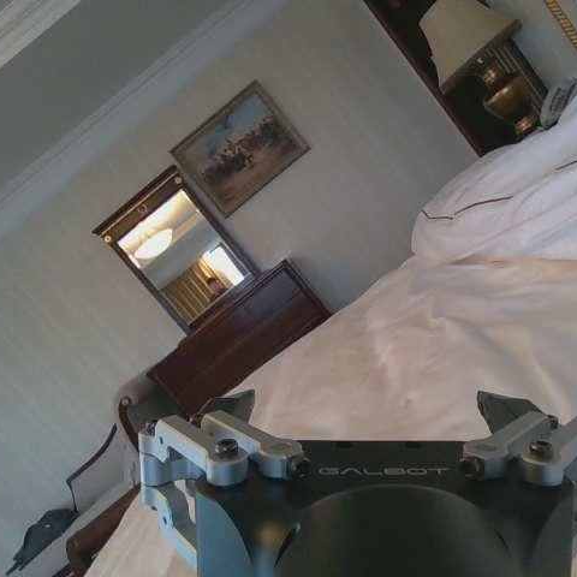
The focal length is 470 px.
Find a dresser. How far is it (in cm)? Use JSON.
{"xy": [275, 309], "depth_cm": 301.8}
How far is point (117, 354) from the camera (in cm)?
343.0
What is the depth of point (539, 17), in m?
1.97
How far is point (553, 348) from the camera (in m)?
0.44
